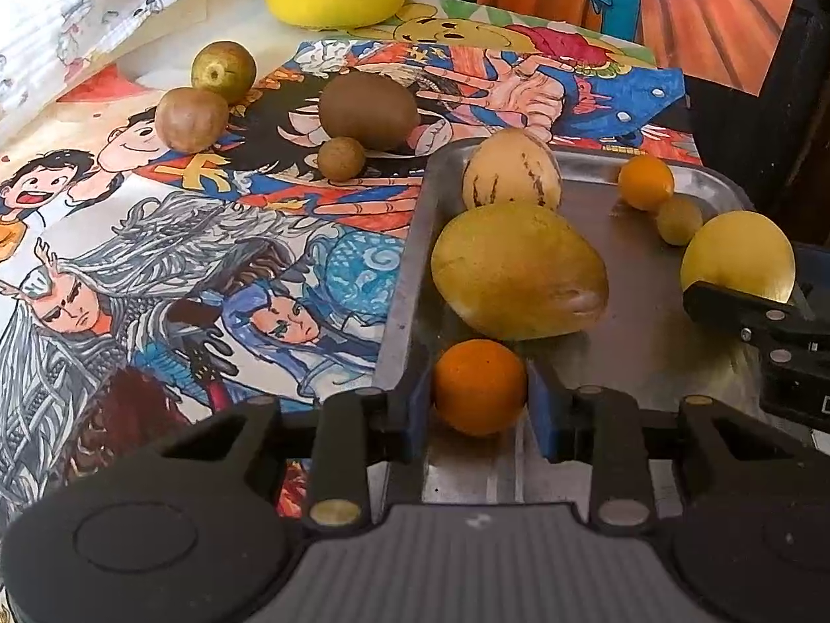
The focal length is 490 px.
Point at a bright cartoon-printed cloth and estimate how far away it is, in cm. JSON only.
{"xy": [144, 269], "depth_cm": 18.5}
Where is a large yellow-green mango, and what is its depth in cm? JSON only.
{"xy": [518, 271], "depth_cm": 17.2}
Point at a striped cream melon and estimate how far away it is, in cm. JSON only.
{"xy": [512, 179], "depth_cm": 22.9}
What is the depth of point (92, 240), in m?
0.18
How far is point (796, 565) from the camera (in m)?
0.04
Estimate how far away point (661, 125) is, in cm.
37.0
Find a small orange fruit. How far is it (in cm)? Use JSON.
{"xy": [479, 385], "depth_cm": 13.3}
